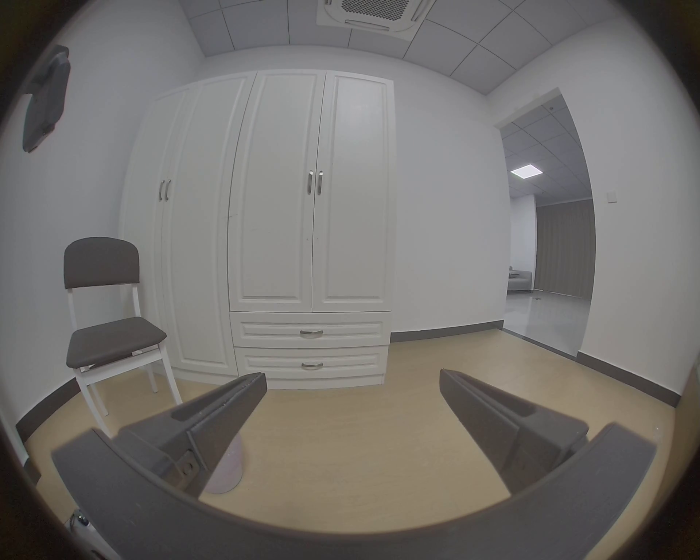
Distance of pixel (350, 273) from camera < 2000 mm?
Yes

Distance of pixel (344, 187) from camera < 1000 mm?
Yes

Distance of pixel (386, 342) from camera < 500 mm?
No

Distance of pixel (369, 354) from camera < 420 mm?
No

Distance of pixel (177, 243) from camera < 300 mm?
No

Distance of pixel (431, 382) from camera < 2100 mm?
Yes

